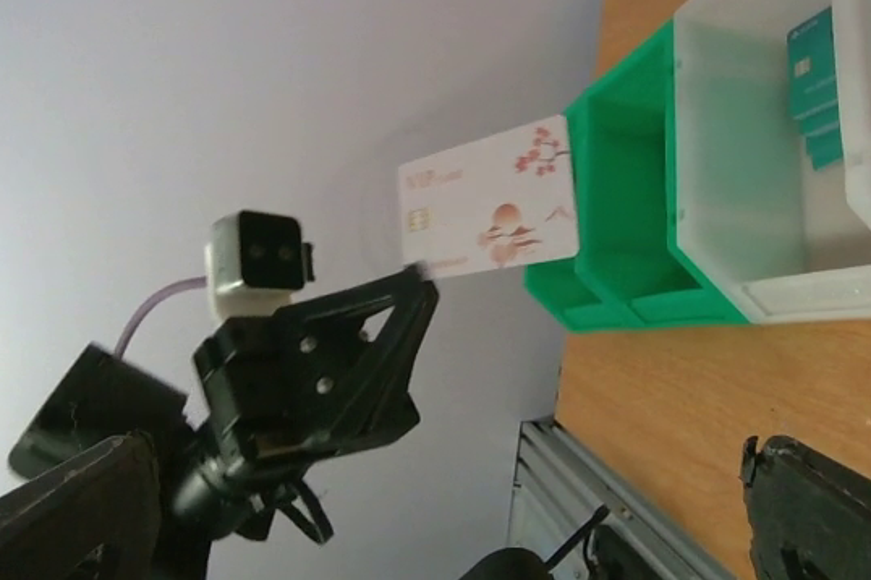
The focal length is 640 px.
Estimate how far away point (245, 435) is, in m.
0.269
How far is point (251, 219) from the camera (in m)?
0.327
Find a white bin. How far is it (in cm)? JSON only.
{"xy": [818, 221], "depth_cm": 35.1}
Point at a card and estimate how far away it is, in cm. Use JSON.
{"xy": [488, 204], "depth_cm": 25.7}
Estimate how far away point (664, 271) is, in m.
0.468
